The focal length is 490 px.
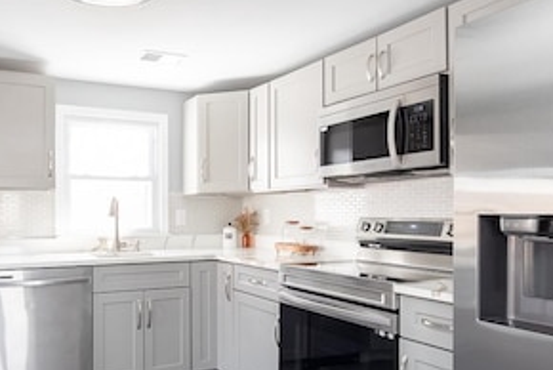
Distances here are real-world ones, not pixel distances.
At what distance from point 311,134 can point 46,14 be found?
1723mm

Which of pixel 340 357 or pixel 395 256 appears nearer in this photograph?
pixel 340 357

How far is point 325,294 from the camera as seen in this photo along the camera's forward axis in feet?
8.37

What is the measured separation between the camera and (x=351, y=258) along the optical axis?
335cm

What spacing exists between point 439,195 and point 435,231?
0.76 ft

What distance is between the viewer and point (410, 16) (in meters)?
2.82

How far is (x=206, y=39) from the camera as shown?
2.97m

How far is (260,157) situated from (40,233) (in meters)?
1.74

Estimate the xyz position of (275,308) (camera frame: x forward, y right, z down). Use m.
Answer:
(2.98, -0.03, 0.75)

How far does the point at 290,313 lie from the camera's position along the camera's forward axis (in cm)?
279

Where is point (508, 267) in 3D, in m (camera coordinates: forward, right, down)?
(1.69, 0.68, 0.26)

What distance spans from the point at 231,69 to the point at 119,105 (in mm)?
970

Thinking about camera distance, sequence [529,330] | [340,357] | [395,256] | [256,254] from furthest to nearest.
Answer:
[256,254], [395,256], [340,357], [529,330]

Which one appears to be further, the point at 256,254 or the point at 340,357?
the point at 256,254

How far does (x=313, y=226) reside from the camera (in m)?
3.65

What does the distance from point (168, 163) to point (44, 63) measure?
4.23ft

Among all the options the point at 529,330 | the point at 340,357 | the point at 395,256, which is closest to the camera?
the point at 529,330

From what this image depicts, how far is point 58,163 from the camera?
11.4 ft

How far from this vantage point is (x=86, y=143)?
3.67 meters

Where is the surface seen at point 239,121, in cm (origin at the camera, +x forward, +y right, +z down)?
(387, -33, -50)

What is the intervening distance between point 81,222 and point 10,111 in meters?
1.01

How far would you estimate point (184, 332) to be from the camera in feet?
10.9

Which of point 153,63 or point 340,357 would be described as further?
point 153,63
